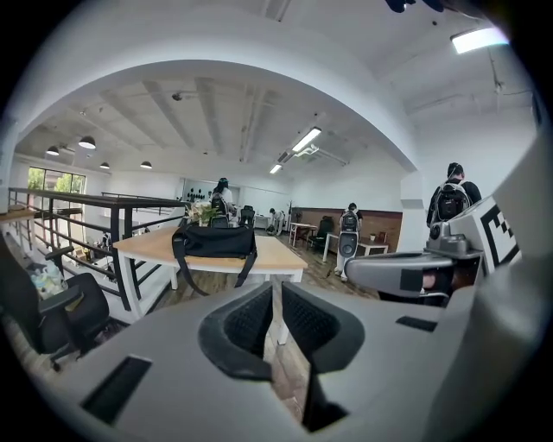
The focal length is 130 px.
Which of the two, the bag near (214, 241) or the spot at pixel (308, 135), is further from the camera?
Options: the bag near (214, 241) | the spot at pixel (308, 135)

the spot at pixel (308, 135)

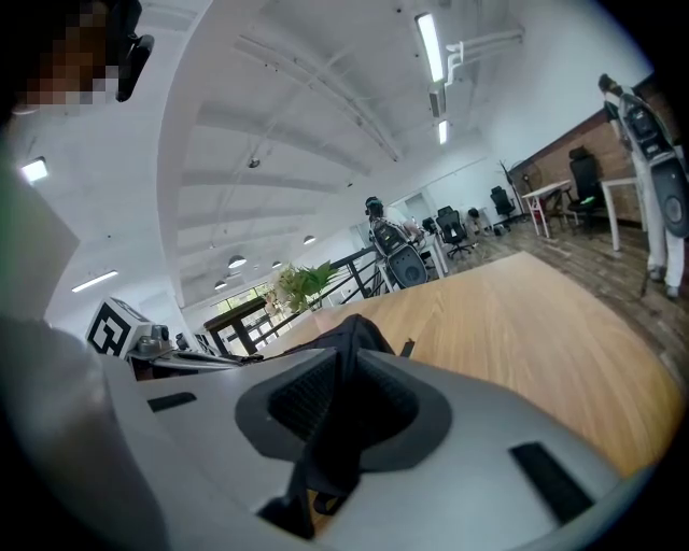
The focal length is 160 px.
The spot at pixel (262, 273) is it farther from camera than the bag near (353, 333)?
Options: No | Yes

Yes

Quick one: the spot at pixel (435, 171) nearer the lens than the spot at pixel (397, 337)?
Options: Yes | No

No

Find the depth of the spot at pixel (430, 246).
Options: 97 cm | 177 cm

177 cm

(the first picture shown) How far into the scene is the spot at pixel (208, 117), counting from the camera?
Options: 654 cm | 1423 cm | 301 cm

301 cm

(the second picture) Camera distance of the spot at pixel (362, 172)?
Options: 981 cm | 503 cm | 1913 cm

503 cm

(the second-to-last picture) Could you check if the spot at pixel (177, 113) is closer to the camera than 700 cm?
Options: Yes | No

Yes

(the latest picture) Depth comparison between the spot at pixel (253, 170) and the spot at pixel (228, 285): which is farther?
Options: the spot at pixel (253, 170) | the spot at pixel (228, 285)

the spot at pixel (228, 285)

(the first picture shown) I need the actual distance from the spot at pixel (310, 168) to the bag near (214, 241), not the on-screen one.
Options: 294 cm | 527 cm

527 cm

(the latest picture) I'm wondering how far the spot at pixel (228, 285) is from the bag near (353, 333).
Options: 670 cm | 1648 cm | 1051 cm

670 cm

